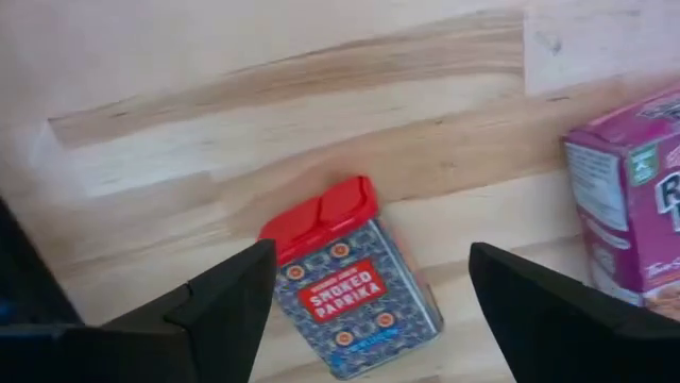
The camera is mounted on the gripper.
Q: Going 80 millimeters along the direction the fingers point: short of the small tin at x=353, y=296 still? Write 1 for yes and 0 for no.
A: 0
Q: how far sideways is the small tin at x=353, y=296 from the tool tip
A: 6 millimeters left.
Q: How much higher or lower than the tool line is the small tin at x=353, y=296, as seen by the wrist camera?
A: 44 millimeters down.
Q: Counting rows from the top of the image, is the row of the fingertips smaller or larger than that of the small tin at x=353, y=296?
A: Smaller.
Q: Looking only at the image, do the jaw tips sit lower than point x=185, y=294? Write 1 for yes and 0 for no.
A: 0.
